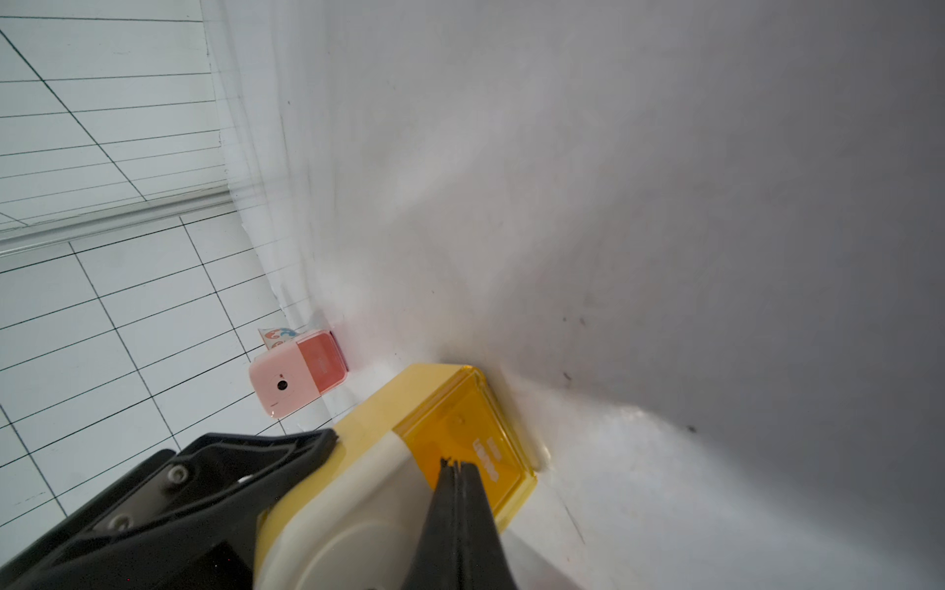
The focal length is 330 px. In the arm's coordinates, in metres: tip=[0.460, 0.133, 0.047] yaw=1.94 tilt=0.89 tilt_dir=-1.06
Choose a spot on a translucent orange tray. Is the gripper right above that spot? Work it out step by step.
Translucent orange tray: pixel (471, 434)
Spot straight below the gripper: (532, 424)
Offset right in the image ≈ -0.012 m
Offset up in the image ≈ -0.003 m
Image right, in the arm's axes = (cos(yaw), sin(yaw)) = (cos(1.94), sin(1.94)) = (-0.361, 0.933)
Image up, in the arm's axes = (-sin(yaw), cos(yaw)) = (-0.933, -0.361)
Move = offset right · image right + offset up · image up = -0.012 · (-0.361, 0.933) + (-0.003) · (-0.933, -0.361) = (0.007, -0.010) m
Target = tip + move = (0.460, 0.133) + (0.007, -0.010) = (0.467, 0.123) m
Length of the move = √(0.007² + (-0.010)²) = 0.012 m
Lined up (within 0.02 m)? 0.012 < 0.02, so yes
